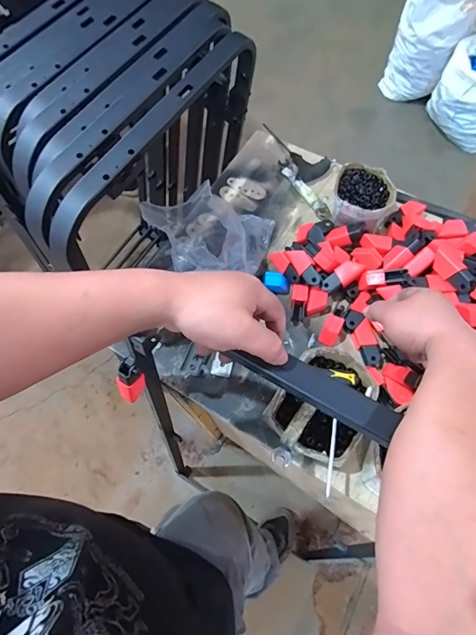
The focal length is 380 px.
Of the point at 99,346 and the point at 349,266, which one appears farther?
the point at 349,266

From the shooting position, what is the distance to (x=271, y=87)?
2097 millimetres

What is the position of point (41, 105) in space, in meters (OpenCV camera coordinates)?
(-0.279, -0.300, 0.539)

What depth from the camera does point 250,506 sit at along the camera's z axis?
1.258 metres

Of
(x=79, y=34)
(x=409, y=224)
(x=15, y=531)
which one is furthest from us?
(x=409, y=224)

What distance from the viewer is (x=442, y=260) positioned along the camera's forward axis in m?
0.658

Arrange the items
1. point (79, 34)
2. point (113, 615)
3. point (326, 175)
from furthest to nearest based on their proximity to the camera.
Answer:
point (326, 175) → point (79, 34) → point (113, 615)

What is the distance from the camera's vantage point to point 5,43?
2.031 feet

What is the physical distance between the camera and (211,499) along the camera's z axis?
2.446ft

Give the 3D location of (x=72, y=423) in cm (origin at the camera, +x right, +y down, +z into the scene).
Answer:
(-60.9, 39.1, 139.6)

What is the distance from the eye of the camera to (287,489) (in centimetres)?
128.2

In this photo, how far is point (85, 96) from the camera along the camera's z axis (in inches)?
21.49

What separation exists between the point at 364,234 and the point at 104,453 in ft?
3.785

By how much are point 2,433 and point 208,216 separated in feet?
3.862

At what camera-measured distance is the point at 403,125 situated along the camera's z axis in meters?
2.083

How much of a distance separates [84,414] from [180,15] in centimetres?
124.7

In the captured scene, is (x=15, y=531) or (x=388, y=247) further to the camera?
(x=388, y=247)

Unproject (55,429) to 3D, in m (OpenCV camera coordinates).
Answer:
(-0.668, 0.410, 1.391)

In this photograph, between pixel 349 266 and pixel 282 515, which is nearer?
pixel 349 266

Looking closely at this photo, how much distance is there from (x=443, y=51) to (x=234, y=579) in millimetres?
2472

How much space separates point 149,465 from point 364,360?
0.953 metres

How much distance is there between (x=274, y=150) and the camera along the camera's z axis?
2.933 feet

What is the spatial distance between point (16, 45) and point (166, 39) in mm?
244
